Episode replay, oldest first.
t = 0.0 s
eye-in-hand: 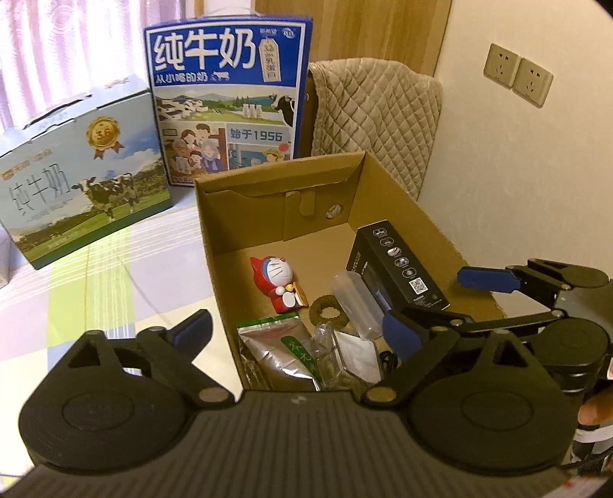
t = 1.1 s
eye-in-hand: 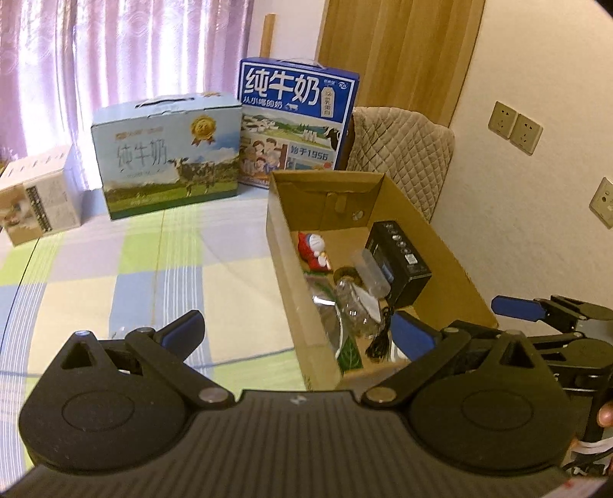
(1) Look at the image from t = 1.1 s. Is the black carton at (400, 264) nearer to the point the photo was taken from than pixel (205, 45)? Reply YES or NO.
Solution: YES
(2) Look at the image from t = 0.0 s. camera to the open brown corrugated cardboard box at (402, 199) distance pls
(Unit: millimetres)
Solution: 301
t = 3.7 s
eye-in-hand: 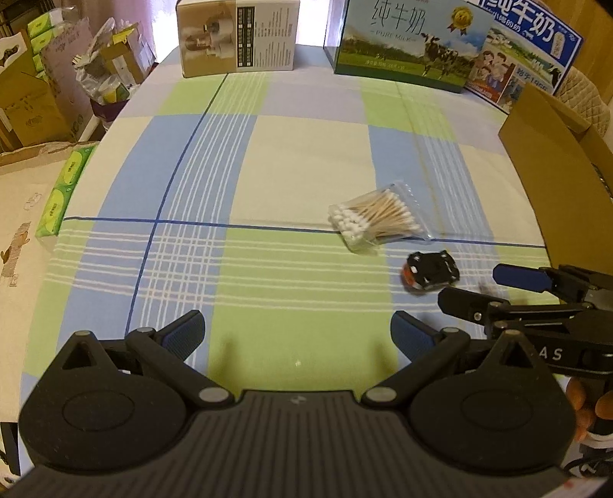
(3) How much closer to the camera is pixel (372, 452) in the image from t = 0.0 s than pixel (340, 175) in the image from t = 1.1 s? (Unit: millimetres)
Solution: 433
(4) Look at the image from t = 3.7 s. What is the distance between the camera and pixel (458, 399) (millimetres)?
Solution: 52
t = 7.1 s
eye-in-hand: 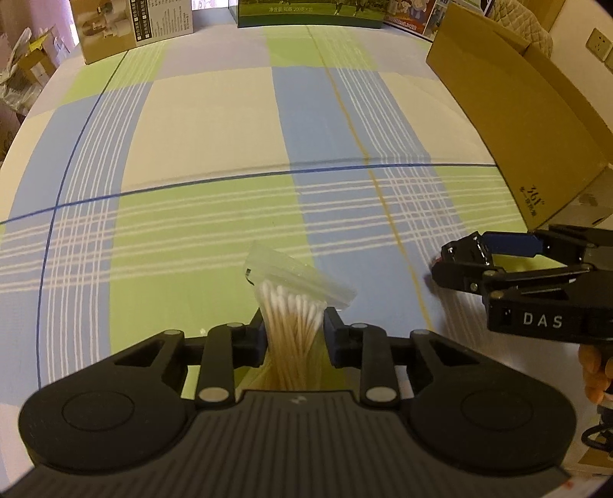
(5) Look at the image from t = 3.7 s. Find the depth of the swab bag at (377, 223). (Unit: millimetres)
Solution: 249
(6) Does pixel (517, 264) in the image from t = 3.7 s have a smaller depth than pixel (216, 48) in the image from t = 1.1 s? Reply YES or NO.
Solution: YES
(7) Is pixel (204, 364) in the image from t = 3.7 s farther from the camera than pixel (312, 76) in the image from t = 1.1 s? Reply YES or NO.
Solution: NO
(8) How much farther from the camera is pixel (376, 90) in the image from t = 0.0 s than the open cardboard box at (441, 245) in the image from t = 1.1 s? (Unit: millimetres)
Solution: 142
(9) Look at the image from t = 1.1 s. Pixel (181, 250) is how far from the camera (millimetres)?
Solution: 461
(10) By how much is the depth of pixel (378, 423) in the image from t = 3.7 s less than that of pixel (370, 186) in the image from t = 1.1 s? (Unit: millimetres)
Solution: 450
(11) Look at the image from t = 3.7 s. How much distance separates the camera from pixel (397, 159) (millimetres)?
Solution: 326
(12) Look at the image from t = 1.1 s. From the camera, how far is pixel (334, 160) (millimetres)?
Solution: 555
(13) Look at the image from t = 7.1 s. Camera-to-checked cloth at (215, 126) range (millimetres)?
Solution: 246
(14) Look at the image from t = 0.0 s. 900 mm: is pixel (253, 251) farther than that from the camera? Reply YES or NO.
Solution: NO
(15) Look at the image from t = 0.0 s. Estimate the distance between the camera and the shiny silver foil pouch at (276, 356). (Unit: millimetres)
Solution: 256
